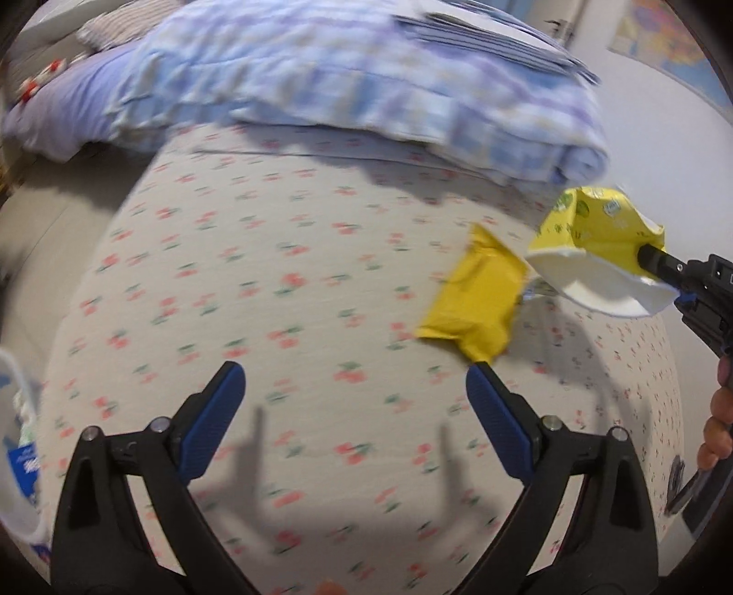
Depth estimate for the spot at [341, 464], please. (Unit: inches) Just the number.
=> 5.0
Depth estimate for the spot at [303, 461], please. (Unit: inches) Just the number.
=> 4.9
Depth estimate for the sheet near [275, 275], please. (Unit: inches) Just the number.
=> 7.1
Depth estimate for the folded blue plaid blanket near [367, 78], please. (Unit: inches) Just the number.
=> 8.0
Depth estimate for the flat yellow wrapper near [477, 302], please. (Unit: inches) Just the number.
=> 7.1
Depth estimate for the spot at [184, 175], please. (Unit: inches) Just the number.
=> 8.4
